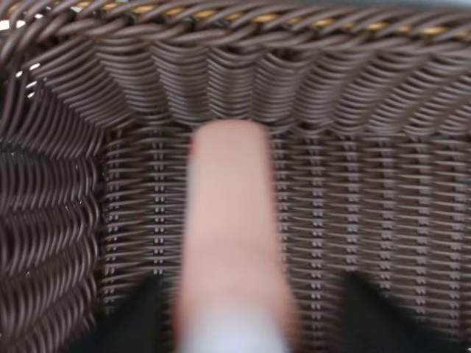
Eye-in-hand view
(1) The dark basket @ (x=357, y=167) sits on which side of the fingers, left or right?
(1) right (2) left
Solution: (1)
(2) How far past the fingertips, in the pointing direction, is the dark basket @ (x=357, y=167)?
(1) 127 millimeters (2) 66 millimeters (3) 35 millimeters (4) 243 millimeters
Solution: (1)
